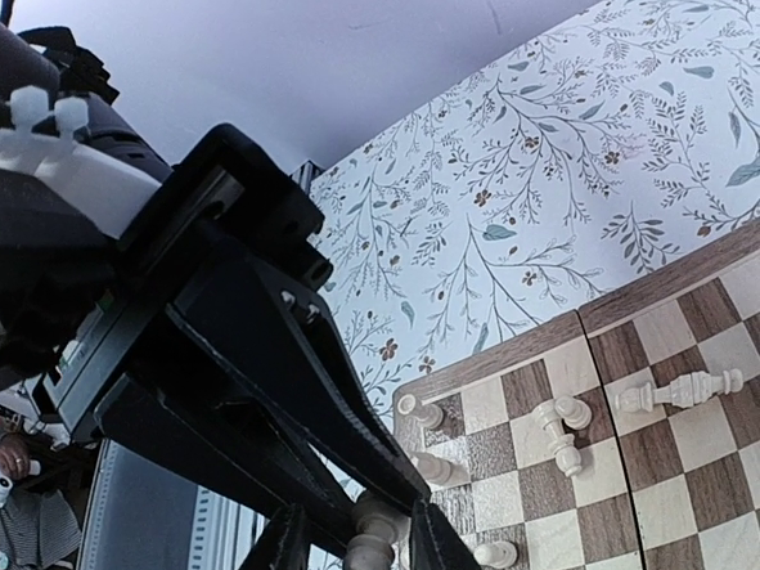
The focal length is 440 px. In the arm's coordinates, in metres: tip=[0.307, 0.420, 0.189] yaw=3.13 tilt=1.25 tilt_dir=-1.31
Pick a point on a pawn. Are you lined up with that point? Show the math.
Pawn: pixel (498, 555)
Spot straight below the gripper: (355, 523)
Offset right in the picture ≈ -0.022 m (measured parallel to the ground, though from here the point appears right of the landing spot)
Offset up in the picture ≈ 0.003 m
Picture right, in the arm's axes = (cos(yaw), sin(yaw)) = (cos(3.13), sin(3.13)) = (-1.000, 0.012)
Picture up, in the arm's axes = (-sin(yaw), cos(yaw)) = (-0.012, -1.000)
Move = offset right * picture right + offset up * picture up = -0.022 * (-1.000, 0.012) + 0.003 * (-0.012, -1.000) = (0.022, -0.003) m
New position = tip + move = (0.307, 0.420) + (0.022, -0.003) = (0.329, 0.417) m
Distance to move = sqrt(0.022^2 + (-0.003)^2) = 0.022 m
Lined up (within 0.02 m)? 0.022 >= 0.02, so no
